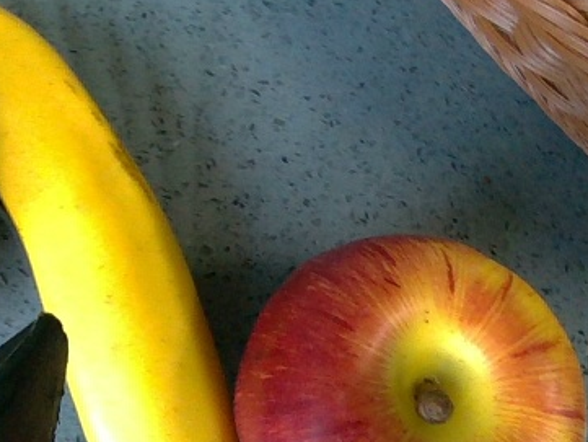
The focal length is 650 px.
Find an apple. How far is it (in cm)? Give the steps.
Location: (412, 413)
Opposite edges: (235, 409), (585, 409)
Apparent size = 585 - 235 = 350 px
Physical size ≈ 7.0 cm
Depth = focal length × physical size / apparent size = 650 × 7.0 / 350 = 13.0 cm
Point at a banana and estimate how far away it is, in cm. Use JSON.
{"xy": [147, 387], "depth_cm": 14.5}
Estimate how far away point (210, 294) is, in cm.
19.4
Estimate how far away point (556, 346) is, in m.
0.130
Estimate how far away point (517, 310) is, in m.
0.131
